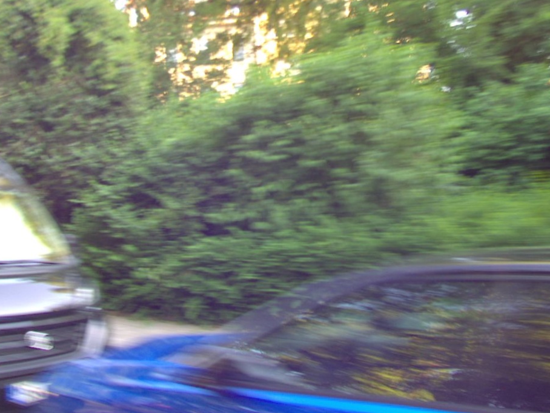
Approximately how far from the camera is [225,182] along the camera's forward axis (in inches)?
422

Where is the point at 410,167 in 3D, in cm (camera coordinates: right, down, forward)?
(183, -51, 859)

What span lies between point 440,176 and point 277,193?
8.66 feet

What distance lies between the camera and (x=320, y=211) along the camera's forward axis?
8698mm

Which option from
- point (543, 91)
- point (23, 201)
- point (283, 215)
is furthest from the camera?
point (543, 91)

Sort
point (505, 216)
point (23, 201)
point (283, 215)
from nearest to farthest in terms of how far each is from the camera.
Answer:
1. point (23, 201)
2. point (505, 216)
3. point (283, 215)

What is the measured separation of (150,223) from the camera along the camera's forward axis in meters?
9.82

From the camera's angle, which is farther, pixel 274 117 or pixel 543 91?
pixel 543 91

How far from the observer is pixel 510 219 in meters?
7.29

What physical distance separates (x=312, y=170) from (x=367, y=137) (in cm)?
90

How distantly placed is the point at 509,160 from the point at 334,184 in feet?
17.5

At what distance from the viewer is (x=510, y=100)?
13350 mm

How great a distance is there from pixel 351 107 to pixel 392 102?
612 millimetres

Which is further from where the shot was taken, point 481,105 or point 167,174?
point 481,105

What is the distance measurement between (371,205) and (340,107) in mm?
1850

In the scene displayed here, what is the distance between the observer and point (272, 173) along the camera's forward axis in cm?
942

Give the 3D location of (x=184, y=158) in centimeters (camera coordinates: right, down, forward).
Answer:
(-175, -89, 1148)

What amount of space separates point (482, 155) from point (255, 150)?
18.5ft

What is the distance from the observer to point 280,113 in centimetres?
971

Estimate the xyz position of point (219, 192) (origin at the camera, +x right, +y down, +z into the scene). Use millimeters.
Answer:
(-885, -209, 9532)

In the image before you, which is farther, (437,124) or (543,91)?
(543,91)

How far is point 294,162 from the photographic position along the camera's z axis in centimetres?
954

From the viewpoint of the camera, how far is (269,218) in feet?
30.3
